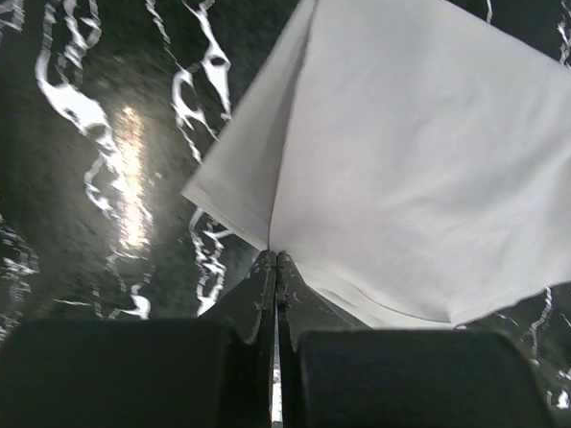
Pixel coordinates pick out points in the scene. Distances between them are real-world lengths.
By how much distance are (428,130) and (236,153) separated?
9.4 cm

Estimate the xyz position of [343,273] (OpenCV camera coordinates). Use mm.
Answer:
(30, 31, 198)

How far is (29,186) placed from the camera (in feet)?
0.541

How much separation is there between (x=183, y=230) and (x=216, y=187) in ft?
0.088

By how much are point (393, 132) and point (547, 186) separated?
0.311 ft

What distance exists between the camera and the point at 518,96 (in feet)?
0.607

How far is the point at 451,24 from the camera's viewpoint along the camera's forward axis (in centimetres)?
17.2

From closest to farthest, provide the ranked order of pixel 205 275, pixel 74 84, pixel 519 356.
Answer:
pixel 519 356, pixel 74 84, pixel 205 275

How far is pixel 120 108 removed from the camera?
16.2 cm

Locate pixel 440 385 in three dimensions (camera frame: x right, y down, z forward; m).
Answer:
(0.013, 0.014, 0.031)

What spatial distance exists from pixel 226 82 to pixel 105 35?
0.052 meters

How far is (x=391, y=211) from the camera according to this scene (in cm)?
19.2

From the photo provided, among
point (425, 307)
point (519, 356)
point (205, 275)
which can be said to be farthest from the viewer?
point (425, 307)

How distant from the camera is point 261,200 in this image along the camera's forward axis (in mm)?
182

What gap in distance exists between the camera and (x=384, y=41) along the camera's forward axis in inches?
6.64

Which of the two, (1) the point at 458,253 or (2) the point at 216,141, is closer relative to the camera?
(2) the point at 216,141

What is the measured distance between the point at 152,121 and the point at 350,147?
92 millimetres

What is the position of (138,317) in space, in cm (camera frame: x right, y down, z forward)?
(-7.5, 5.3, 19.0)

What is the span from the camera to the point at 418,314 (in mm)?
212

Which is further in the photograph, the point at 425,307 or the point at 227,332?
the point at 425,307

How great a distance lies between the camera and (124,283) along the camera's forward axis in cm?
18.4

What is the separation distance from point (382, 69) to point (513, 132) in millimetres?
78
